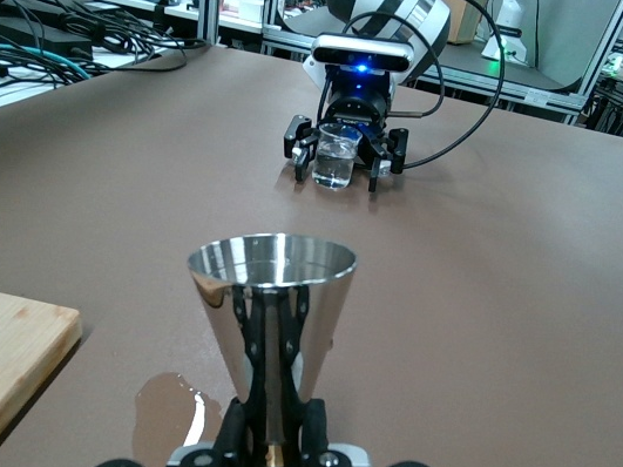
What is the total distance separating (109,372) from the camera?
244 mm

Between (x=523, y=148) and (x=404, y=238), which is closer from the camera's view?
(x=404, y=238)

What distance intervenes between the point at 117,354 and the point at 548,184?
2.133 feet

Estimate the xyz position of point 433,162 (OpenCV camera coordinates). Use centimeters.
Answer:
(18.0, -10.4, 67.8)

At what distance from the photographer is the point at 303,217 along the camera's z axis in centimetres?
44.6

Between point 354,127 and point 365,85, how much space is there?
5.7 cm

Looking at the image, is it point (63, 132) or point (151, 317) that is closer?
point (151, 317)

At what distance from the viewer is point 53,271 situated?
0.307 m

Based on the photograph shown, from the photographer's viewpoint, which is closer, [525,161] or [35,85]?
[35,85]

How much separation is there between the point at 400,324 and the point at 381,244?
11.3cm

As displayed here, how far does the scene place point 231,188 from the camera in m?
0.472

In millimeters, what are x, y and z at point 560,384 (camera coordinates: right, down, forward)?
(169, 103, 305)

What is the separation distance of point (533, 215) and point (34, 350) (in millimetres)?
546

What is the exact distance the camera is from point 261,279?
0.465 ft

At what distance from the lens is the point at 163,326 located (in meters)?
0.282

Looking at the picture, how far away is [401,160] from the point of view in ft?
1.809

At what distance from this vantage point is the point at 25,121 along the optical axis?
0.525m

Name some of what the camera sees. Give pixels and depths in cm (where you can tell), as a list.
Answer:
- jigger (269,309): 10.6 cm
- glass (336,156)
